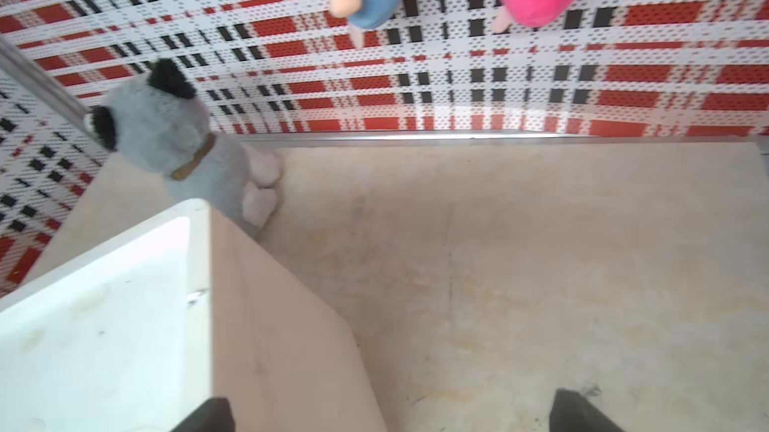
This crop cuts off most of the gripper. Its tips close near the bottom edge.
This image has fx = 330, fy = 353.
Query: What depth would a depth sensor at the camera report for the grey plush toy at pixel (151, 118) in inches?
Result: 15.5 inches
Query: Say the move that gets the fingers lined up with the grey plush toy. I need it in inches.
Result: left 11.2 inches / up 1.0 inches
